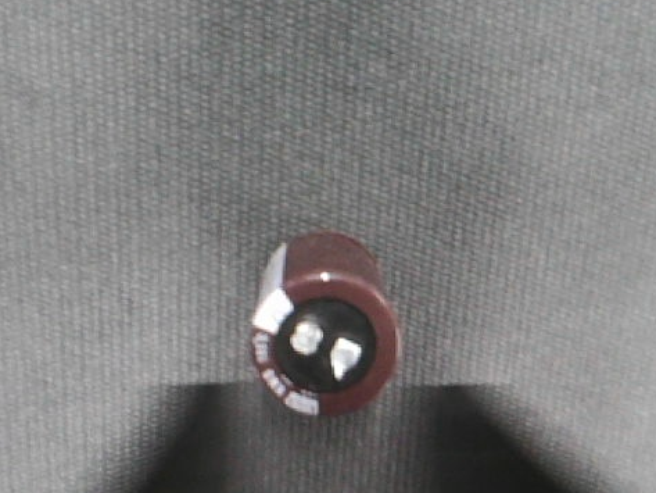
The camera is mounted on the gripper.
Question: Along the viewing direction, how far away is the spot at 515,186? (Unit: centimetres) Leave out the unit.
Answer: 16.2

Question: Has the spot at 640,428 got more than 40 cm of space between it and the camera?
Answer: no

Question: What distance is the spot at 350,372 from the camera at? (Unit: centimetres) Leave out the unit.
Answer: 12.6

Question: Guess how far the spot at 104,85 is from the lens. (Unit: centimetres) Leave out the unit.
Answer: 15.4

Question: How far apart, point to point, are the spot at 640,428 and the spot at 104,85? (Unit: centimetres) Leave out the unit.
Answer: 15.5

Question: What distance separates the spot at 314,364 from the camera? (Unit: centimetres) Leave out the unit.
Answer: 12.6

